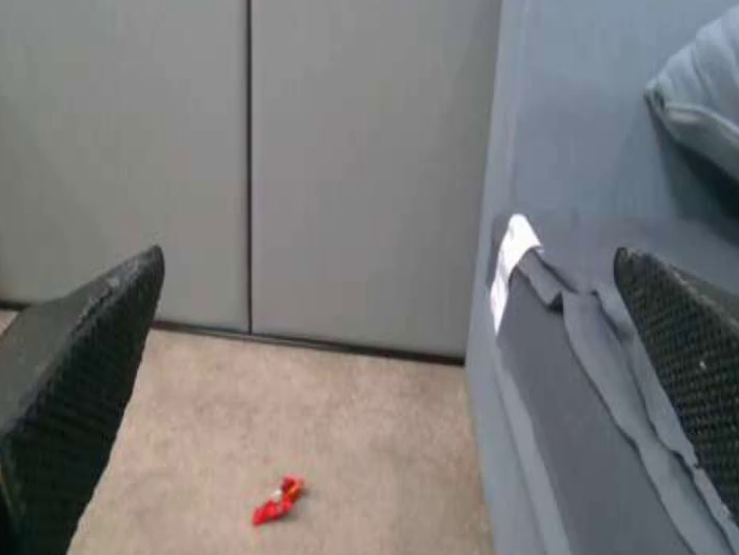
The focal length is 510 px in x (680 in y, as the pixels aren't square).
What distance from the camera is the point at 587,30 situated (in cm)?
60.2

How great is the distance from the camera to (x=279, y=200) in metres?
0.891

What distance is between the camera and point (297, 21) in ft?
2.586

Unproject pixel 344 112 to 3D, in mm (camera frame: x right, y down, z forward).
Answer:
(-42, -202, 826)

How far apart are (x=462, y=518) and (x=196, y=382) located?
1.476 feet

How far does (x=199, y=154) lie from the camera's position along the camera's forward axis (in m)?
0.879

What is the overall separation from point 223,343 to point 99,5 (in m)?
0.484

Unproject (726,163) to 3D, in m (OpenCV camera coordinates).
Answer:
(0.383, -0.092, 0.562)

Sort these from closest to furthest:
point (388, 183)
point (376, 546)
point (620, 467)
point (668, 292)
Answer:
point (668, 292) → point (620, 467) → point (376, 546) → point (388, 183)

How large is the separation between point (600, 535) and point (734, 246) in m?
0.391

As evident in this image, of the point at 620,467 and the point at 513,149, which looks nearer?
the point at 620,467

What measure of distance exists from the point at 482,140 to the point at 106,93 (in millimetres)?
645

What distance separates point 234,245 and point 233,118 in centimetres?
17.8

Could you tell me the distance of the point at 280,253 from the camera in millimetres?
923

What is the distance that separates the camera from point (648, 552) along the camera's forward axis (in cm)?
24.6

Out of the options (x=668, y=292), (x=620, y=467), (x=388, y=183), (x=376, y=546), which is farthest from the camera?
(x=388, y=183)

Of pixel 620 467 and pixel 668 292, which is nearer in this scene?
pixel 668 292

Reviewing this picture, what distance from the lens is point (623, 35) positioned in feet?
1.963

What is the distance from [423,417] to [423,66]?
1.383 feet

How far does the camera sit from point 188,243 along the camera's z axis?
3.073 feet

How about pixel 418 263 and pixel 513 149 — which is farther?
pixel 418 263

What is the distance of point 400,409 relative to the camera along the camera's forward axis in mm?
863

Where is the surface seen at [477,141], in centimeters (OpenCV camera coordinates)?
(16.9, -16.2, 81.6)
